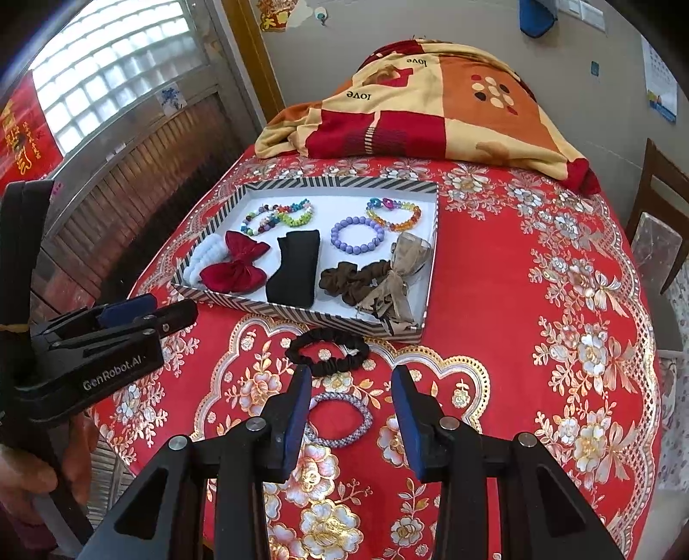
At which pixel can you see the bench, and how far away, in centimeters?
(495, 301), 25.6 centimeters

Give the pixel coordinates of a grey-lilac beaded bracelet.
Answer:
(344, 420)

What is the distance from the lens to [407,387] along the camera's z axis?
0.101 m

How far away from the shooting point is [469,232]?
314 millimetres

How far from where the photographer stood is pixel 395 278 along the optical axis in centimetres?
24.4

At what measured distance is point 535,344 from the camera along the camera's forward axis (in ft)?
0.726

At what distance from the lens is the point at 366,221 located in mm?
341

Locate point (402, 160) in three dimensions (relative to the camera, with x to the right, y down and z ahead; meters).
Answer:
(0.102, -0.265, 0.429)

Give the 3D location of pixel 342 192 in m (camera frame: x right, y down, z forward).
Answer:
(-0.008, -0.174, 0.383)

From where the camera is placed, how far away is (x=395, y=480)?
0.613 ft

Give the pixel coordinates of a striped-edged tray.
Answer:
[424, 275]

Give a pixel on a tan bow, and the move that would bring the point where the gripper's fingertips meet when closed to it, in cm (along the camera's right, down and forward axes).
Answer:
(398,275), offset (4.7, -6.4, 11.9)

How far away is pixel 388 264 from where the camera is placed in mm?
270

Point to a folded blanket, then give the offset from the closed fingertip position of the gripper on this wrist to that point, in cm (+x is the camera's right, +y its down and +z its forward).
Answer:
(422, 99), offset (15.3, -45.5, 27.6)

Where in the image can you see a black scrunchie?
(327, 351)

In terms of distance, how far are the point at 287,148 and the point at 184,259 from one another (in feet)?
1.183

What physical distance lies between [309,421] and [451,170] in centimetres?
43.7

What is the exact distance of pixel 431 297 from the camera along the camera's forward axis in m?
0.273

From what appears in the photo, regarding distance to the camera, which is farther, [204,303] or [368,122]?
[368,122]

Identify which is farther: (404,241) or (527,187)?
(527,187)

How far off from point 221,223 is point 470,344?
39.7 cm

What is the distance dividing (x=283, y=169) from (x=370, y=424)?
0.496 metres

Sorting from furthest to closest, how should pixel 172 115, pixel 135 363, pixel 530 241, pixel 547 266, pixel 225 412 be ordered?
pixel 172 115
pixel 530 241
pixel 547 266
pixel 225 412
pixel 135 363
